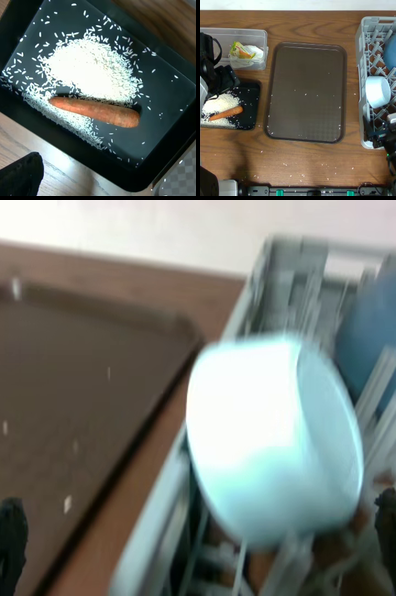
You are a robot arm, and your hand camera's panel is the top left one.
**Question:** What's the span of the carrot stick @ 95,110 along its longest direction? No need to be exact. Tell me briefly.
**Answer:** Estimated 13cm.

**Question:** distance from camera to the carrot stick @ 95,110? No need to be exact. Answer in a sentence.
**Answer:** I'd say 24cm.

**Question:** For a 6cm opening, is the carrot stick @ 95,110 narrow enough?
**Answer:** yep

